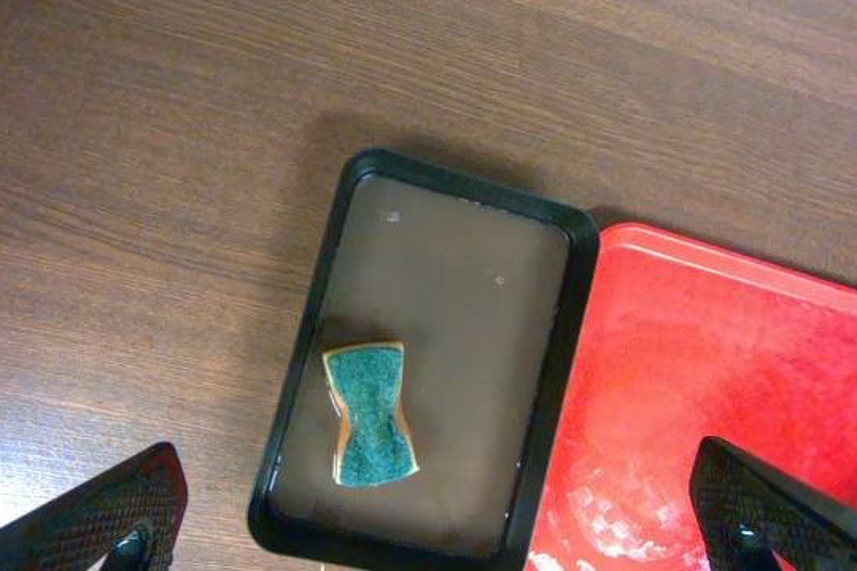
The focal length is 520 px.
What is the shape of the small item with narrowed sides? An hourglass or bow-tie shape
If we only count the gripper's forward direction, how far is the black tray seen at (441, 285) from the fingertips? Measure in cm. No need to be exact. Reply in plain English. Approx. 28 centimetres.
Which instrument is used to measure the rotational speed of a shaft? A tachometer
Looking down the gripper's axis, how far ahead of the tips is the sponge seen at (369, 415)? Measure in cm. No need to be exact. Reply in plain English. Estimated 20 centimetres.
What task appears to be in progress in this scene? The gripper appears to be positioned above the work area, possibly to pick up the sponge.
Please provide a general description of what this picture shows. The picture shows a green-topped sponge inside a black-rimmed tray on a wooden surface, with a red tray-like object beside it and two gripper fingers at the lower edges.
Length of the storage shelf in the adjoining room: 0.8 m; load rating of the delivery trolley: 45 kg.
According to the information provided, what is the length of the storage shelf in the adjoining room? The storage shelf in the adjoining room is stated to be 0.8 m long.
